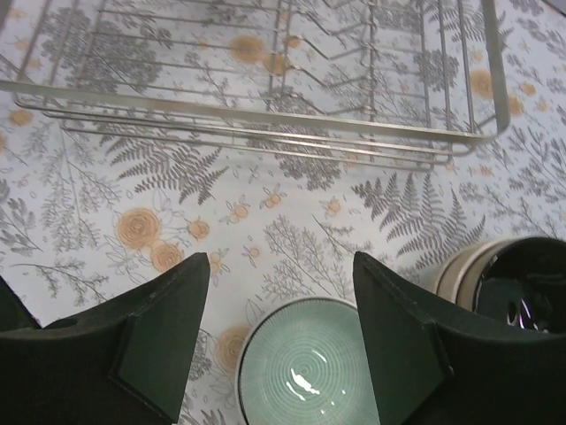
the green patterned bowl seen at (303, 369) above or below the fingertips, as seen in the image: Below.
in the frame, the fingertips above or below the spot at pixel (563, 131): Below.
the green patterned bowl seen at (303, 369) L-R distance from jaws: Right 0.7 inches.
